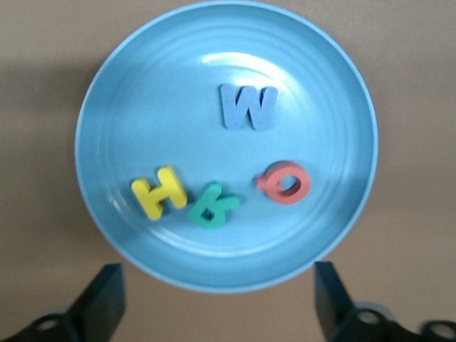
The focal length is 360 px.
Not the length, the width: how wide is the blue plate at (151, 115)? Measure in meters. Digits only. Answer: 0.196
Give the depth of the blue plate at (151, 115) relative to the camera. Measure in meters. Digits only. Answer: 0.242
